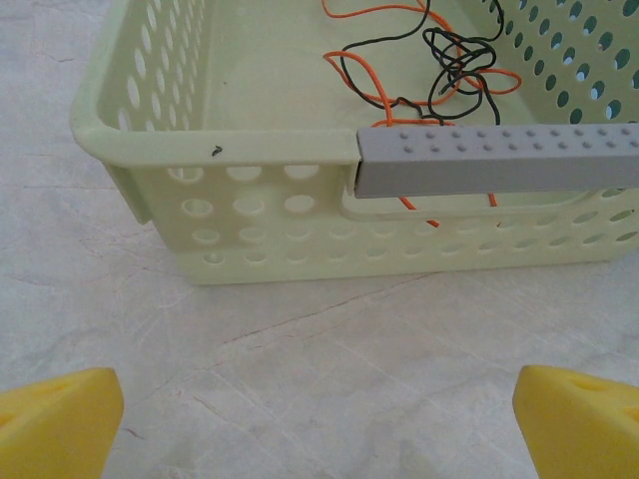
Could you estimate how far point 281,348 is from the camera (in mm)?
145

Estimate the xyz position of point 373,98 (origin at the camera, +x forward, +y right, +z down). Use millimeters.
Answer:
(223, 34, -81)

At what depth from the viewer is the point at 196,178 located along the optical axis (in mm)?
97

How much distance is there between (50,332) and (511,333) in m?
0.175

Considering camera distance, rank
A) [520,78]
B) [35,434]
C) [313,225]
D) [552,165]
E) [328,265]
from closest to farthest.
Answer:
[35,434], [552,165], [313,225], [328,265], [520,78]

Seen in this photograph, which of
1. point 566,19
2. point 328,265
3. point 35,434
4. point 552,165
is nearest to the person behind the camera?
point 35,434

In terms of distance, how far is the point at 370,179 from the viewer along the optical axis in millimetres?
91

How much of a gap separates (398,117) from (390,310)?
0.118 meters

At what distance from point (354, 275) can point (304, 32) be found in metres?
0.193

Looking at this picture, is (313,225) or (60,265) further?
(60,265)

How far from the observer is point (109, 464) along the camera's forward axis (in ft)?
0.396

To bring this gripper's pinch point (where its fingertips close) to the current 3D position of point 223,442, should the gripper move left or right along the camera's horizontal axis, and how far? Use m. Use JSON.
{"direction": "left", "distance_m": 0.030}

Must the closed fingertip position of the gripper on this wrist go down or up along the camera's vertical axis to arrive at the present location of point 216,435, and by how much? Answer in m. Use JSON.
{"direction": "down", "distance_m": 0.028}

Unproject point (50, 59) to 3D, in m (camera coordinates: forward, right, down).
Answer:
(0.242, -0.164, -0.113)

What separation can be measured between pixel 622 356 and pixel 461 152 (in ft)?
0.407

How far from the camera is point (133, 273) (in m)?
0.159

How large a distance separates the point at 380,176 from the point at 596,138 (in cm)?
5.4

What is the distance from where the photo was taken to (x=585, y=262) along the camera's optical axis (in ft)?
0.571

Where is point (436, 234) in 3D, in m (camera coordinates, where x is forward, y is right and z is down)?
(0.134, 0.042, -0.002)

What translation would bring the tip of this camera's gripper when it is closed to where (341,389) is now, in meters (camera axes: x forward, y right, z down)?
(0.045, 0.009, 0.017)

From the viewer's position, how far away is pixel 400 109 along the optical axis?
0.737ft

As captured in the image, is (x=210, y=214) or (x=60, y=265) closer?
(x=210, y=214)

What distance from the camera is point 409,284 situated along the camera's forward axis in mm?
163

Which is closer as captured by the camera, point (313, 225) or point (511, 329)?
point (313, 225)

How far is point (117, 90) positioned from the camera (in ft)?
0.340

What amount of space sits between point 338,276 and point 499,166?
82 mm

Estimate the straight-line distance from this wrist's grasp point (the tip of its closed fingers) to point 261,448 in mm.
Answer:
49
